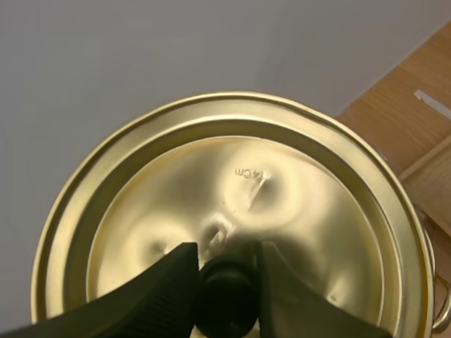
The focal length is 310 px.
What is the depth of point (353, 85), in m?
0.481
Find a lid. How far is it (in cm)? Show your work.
Pixel: (224, 170)
Opposite edges: (58, 196), (425, 240)
Size in the image = √((425 - 58)² + (240 - 196)²) = 370 px
True size ≈ 15.6 cm
Depth = focal length × true size / size in the image = 310 × 15.6 / 370 = 13.1 cm
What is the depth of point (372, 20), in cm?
40.4
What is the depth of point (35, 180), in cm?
30.3
